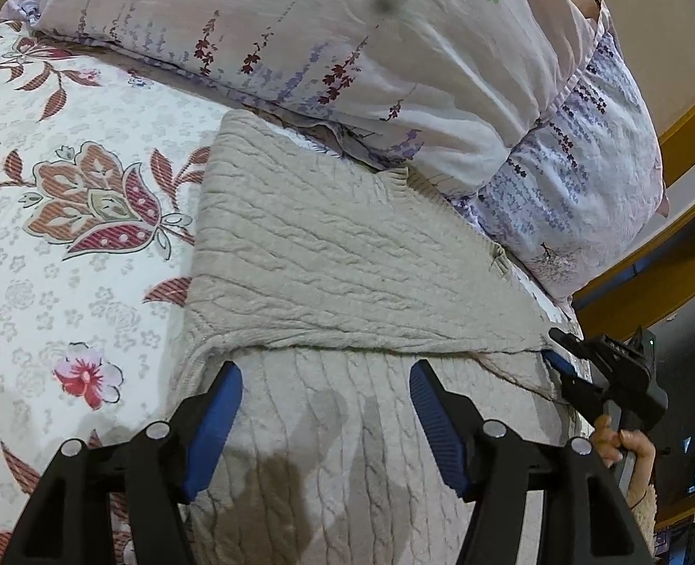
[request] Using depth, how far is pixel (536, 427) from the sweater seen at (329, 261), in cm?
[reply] 27.2 cm
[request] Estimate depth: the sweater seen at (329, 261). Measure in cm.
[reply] 18.5 cm
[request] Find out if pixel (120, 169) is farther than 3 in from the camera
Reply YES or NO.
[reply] YES
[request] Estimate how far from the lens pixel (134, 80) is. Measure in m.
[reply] 0.165 m
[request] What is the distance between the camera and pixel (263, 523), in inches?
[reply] 3.6 in
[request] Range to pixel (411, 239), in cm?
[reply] 26.3 cm
